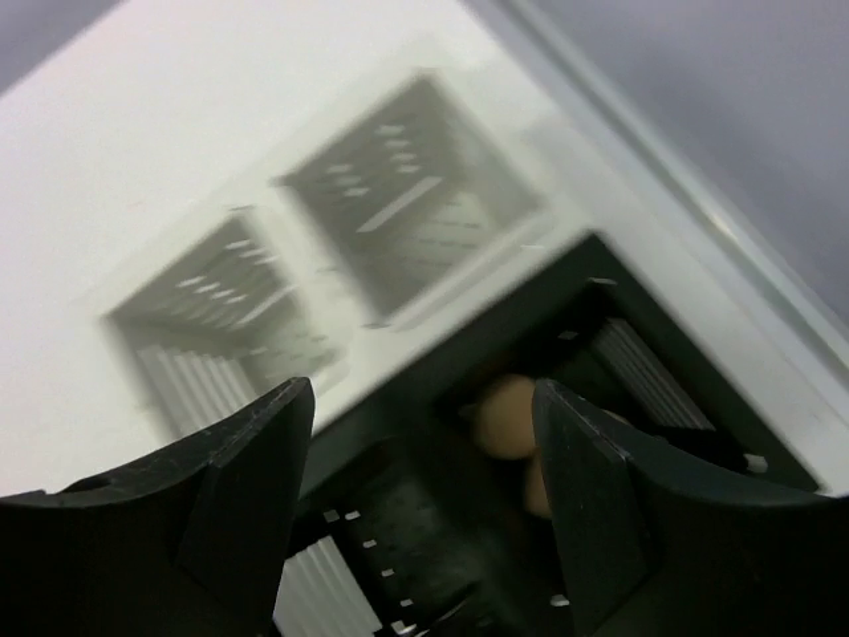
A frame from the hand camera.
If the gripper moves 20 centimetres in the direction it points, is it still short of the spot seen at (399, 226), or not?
No.
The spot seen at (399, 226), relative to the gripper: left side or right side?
Left.
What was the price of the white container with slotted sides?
The photo does not show what the white container cost, so I cannot tell.
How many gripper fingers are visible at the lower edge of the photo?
Two gripper fingers.
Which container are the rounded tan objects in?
The black container.
